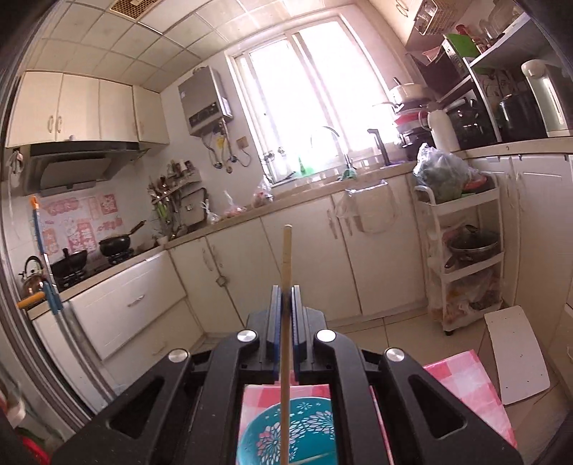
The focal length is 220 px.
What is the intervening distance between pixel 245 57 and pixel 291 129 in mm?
907

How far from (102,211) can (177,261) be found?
87.8 centimetres

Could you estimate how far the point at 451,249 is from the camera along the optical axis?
72.6cm

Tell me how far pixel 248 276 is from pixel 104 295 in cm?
82.2

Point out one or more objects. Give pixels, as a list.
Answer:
- bright window (308, 93)
- perforated turquoise plastic basket (304, 429)
- chopstick (287, 258)

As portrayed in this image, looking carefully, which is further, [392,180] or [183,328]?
[183,328]

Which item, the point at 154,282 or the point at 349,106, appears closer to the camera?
the point at 154,282

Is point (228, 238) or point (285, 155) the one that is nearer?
point (228, 238)

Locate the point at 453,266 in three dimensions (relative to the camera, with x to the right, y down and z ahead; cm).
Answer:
(67.5, 11.0, 70.2)

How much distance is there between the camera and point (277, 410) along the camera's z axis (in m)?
0.203

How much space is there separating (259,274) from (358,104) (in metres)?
1.398

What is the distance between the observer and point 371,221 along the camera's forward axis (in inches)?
33.78

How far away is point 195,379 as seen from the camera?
61mm

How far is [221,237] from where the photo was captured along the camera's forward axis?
1198mm

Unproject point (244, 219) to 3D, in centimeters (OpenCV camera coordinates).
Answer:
(-21.9, -10.5, 113.9)

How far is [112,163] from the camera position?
1.197 meters

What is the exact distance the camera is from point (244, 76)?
1.508 metres

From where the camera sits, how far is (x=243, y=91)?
4.951ft
